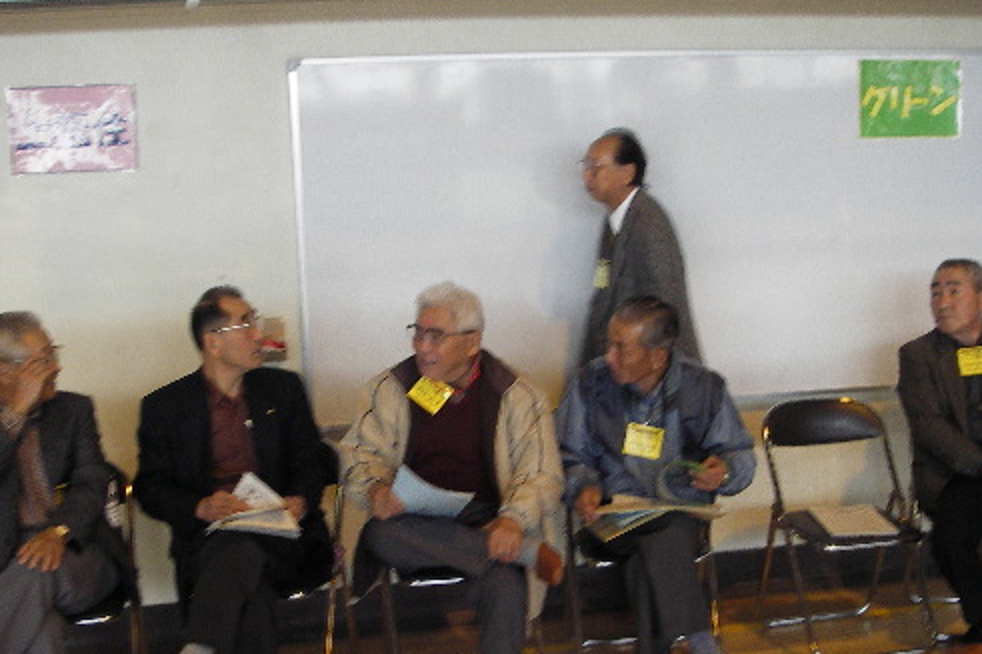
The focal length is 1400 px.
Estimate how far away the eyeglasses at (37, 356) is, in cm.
387.8
